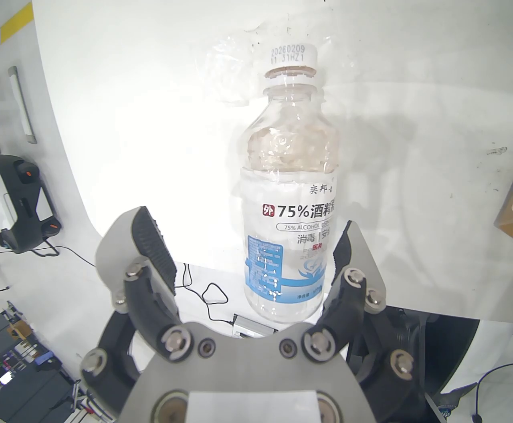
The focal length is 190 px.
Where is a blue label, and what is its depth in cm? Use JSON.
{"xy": [264, 262], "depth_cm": 12.0}
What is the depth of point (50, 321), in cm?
253.3
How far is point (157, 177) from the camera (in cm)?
20.6
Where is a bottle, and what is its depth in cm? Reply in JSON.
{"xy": [291, 156], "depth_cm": 10.0}
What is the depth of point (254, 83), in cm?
14.2
